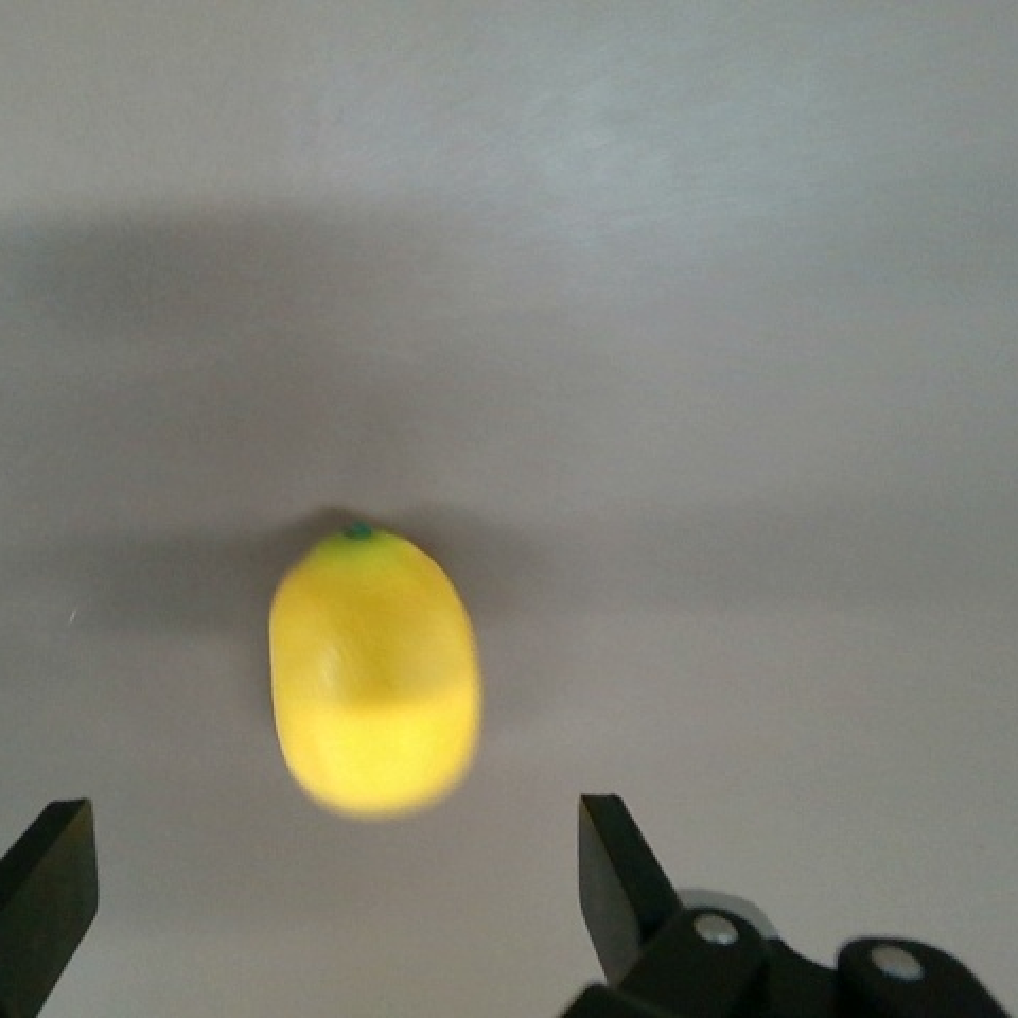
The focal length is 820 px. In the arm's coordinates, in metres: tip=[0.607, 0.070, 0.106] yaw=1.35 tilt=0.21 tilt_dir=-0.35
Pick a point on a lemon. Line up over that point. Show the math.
Lemon: at (370, 626)
Spot straight below the gripper: (354, 663)
Offset right in the picture ≈ 0.004 m
Offset up in the picture ≈ 0.008 m
Picture right, in the arm's axes = (cos(yaw), sin(yaw)) = (cos(1.35), sin(1.35)) = (0.219, 0.976)
Picture up, in the arm's axes = (-sin(yaw), cos(yaw)) = (-0.976, 0.219)
Move = offset right × picture right + offset up × picture up = 0.004 × (0.219, 0.976) + 0.008 × (-0.976, 0.219) = (-0.007, 0.006) m
Target = tip + move = (0.607, 0.070) + (-0.007, 0.006) = (0.600, 0.076) m
Distance to move = √((-0.007)² + 0.006²) = 0.009 m
Lined up before the move (within 0.02 m)? 0.009 < 0.02, so yes
